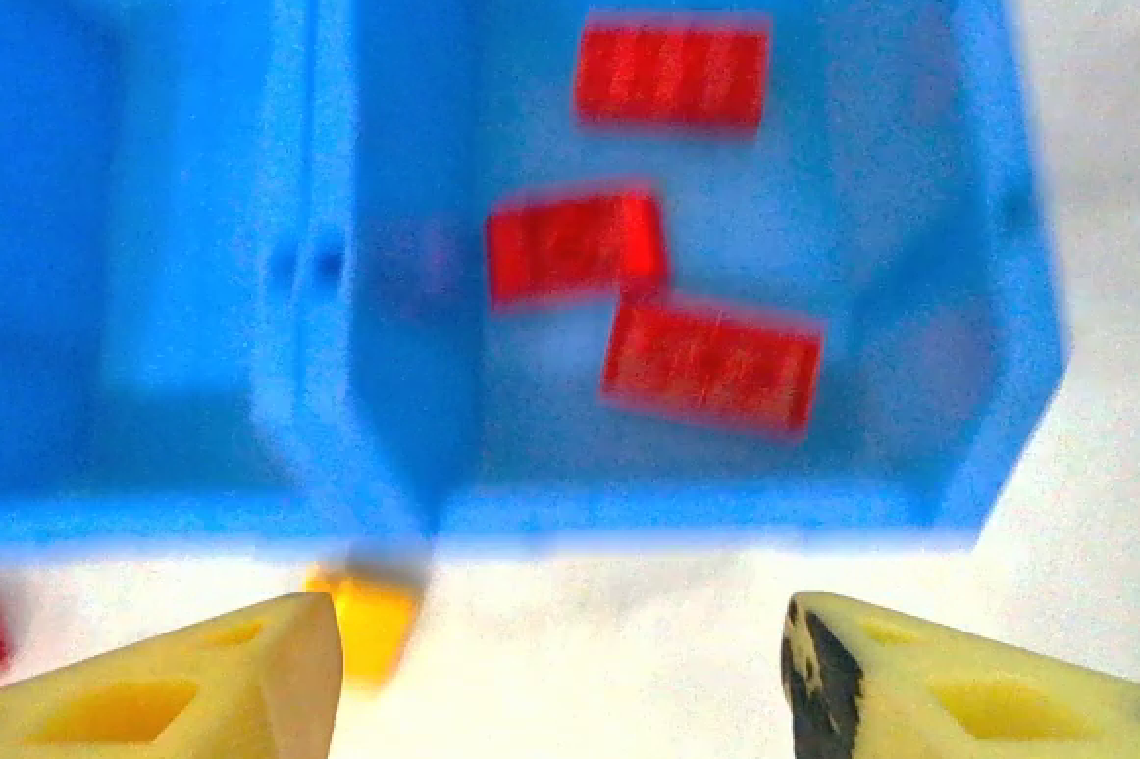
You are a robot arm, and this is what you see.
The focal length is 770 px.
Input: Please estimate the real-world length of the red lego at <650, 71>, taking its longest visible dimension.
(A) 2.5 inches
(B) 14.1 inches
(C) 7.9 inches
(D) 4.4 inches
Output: (A) 2.5 inches
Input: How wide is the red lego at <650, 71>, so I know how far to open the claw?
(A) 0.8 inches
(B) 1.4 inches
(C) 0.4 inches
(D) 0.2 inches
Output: (B) 1.4 inches
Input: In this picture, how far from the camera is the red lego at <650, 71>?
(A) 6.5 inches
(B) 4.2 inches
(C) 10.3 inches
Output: (C) 10.3 inches
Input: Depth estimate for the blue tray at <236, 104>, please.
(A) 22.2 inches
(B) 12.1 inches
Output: (B) 12.1 inches
